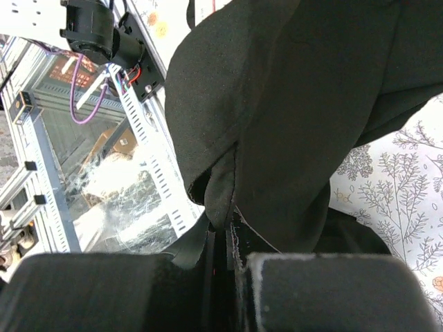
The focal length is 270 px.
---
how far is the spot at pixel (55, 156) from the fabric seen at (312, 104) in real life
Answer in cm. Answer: around 69.9 centimetres
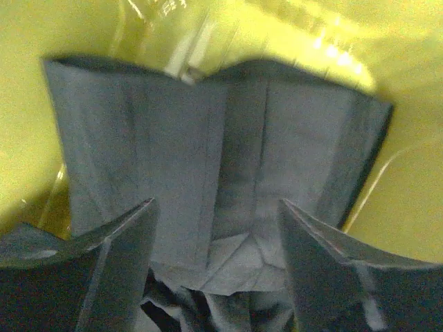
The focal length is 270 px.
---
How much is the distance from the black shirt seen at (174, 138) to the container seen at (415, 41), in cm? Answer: around 17.6 centimetres
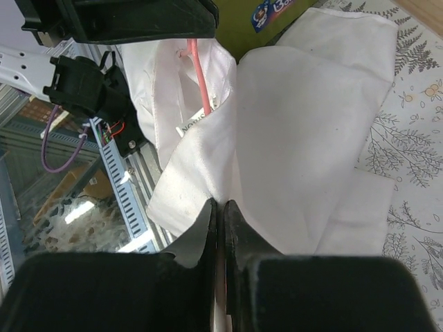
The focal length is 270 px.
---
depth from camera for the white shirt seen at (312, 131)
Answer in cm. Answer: around 36.6 centimetres
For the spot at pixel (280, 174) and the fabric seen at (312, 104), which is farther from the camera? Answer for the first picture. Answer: the fabric seen at (312, 104)
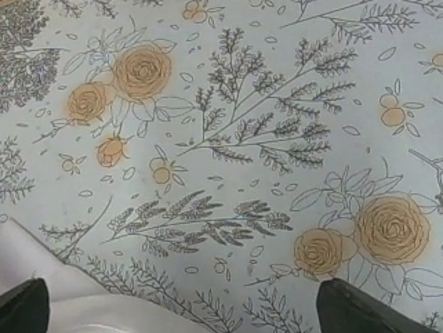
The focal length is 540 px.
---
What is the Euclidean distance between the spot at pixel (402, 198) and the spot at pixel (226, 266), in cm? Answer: around 10.4 centimetres
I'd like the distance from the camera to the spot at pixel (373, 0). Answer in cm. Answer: around 34.1 centimetres
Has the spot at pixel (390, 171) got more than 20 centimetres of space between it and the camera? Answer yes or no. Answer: yes
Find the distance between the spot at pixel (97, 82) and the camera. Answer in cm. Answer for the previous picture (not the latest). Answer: around 43.7 centimetres
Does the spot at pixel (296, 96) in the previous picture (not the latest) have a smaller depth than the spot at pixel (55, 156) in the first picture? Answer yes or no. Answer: yes
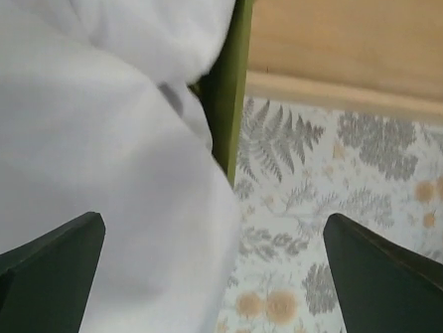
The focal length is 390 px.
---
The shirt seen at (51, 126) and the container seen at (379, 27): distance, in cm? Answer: around 44.4 centimetres
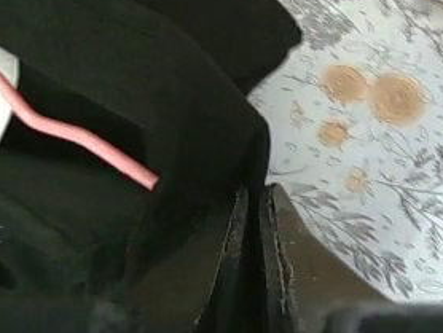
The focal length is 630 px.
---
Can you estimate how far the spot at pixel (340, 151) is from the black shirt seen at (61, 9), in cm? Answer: around 31.1 centimetres
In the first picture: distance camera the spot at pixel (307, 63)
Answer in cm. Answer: around 25.9 centimetres
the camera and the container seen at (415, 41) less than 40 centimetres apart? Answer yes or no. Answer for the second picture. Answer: yes
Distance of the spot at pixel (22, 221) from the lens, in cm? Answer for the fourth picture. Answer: around 33.9 centimetres
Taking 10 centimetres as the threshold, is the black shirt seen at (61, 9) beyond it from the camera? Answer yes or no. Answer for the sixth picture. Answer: yes
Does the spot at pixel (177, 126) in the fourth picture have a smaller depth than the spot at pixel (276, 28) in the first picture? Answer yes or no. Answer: no
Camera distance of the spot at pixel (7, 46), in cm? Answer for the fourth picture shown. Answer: around 37.9 centimetres
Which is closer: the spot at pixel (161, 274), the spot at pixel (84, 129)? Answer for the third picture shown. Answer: the spot at pixel (161, 274)
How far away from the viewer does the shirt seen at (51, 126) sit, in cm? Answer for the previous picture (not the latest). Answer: around 21.8 centimetres
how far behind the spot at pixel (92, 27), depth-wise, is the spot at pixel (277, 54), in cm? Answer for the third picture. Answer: around 21.6 centimetres
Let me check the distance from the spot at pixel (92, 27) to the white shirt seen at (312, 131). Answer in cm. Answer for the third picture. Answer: around 28.5 centimetres
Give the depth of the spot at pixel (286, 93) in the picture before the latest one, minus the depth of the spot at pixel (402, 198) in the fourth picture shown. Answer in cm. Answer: 13.1 centimetres
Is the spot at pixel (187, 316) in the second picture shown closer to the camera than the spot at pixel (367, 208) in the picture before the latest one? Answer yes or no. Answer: yes
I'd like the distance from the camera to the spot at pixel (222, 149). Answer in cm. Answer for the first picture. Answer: around 10.4 centimetres
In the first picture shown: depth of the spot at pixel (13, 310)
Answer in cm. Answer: around 3.0 centimetres
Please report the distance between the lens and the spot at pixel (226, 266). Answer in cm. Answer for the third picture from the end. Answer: around 30.9 centimetres
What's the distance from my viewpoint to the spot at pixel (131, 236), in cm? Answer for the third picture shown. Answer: around 49.2 centimetres
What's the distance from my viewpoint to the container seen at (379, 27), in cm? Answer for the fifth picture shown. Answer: around 50.2 centimetres
